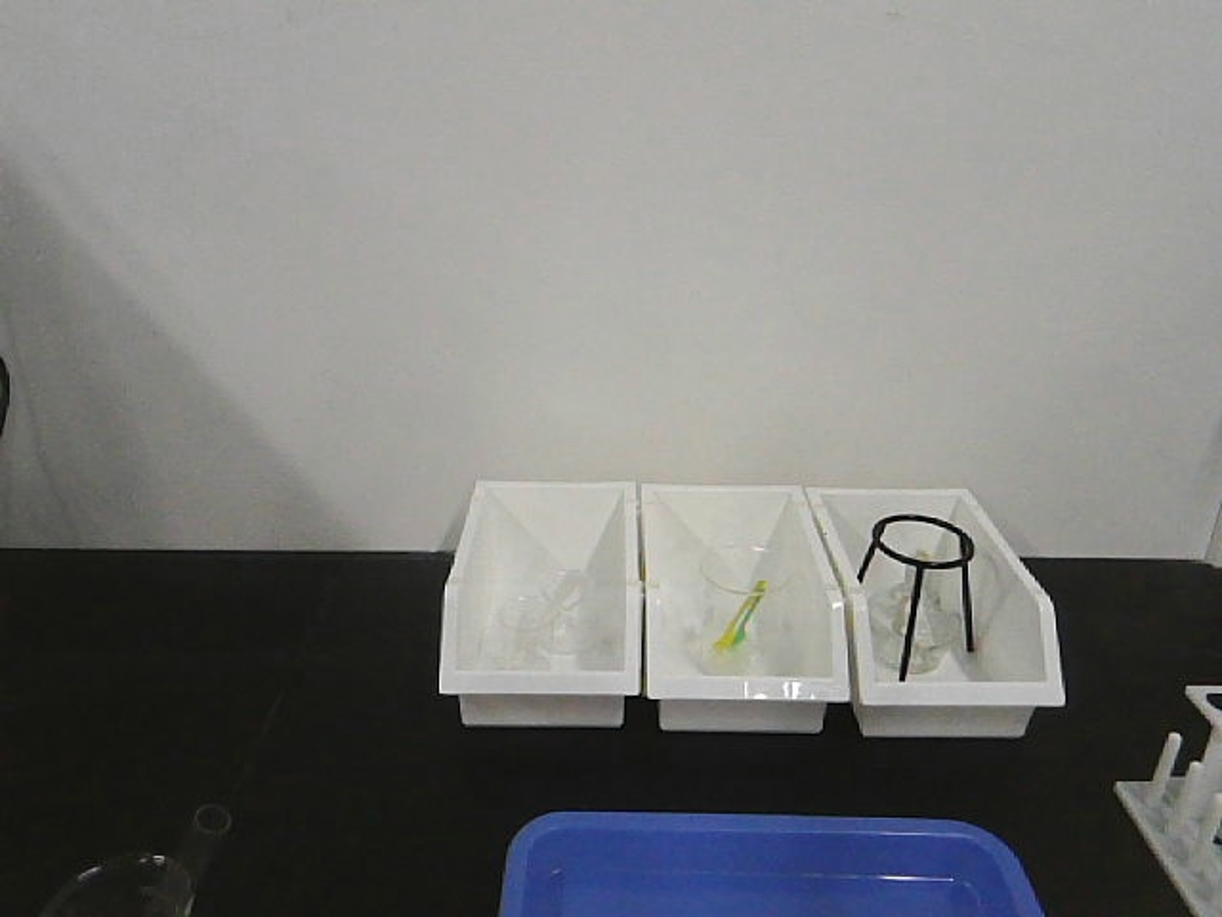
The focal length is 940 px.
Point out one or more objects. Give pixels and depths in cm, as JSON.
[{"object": "small beaker in middle bin", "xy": [728, 574], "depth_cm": 90.5}, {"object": "black wire tripod stand", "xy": [875, 547], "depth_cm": 89.4}, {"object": "green plastic spatula", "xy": [737, 631], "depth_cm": 83.3}]
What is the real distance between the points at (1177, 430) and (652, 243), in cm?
55.6
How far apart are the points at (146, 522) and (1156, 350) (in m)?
1.035
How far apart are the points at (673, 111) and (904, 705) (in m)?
0.530
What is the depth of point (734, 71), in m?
0.807
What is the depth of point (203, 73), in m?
0.815
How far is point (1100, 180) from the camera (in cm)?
84.0
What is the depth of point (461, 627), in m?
0.733
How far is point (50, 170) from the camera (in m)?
0.843
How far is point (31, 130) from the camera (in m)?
0.827
